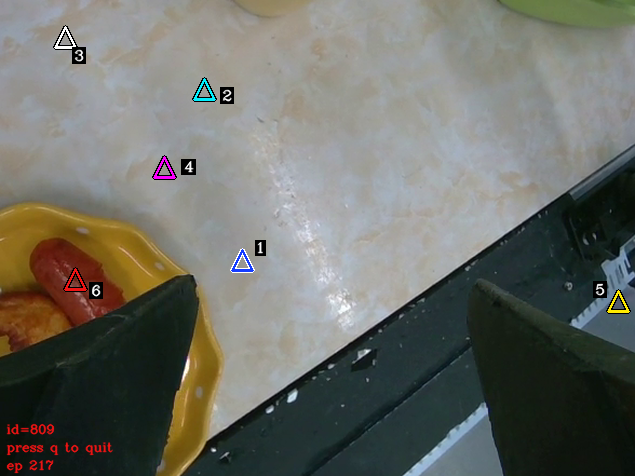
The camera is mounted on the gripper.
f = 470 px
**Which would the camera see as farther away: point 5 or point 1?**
point 5

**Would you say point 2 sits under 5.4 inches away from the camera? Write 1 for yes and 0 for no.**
0

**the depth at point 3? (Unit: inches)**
10.7

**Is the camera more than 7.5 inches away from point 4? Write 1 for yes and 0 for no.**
1

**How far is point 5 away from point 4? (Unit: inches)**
18.7

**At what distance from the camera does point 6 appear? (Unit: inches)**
9.6

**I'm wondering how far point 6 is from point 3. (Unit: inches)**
5.6

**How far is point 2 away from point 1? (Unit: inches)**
4.6

